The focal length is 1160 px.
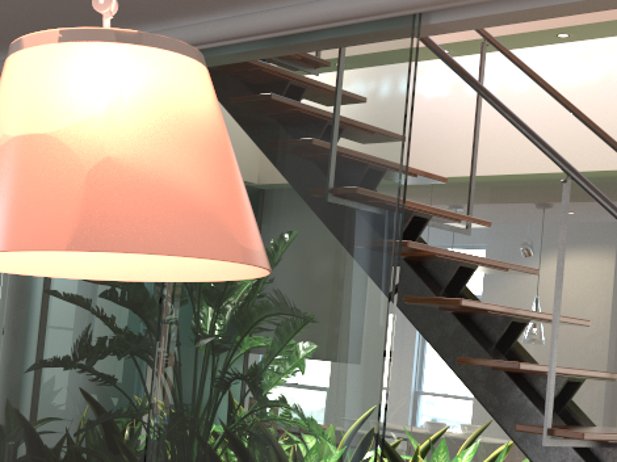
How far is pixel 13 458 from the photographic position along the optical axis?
423 cm

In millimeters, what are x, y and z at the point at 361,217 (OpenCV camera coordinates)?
(147, -38, 3339)

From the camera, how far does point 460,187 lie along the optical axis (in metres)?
6.11

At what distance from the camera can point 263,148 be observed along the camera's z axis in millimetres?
3621

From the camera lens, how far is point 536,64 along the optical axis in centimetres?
576

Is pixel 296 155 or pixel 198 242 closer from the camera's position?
pixel 198 242

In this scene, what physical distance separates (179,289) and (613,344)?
8.17 feet

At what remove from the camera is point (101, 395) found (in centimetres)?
395

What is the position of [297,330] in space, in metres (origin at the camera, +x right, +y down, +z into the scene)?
(-0.03, 0.29, 3.43)

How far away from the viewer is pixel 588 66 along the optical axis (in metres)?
5.58

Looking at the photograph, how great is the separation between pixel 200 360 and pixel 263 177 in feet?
2.01

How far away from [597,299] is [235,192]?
15.0ft

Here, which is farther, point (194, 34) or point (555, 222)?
point (555, 222)

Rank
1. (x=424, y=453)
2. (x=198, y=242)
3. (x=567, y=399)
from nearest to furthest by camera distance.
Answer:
1. (x=198, y=242)
2. (x=567, y=399)
3. (x=424, y=453)

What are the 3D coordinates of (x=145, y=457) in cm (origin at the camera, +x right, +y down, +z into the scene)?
(-54, 75, 378)

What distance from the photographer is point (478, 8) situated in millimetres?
3264

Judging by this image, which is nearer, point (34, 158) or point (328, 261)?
point (34, 158)

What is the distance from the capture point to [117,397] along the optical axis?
390 cm

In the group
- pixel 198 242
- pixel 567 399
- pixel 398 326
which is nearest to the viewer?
pixel 198 242

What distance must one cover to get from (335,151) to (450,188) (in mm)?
2791

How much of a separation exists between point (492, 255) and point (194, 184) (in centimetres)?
488

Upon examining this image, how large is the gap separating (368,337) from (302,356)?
24cm

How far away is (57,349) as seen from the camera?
13.6 ft
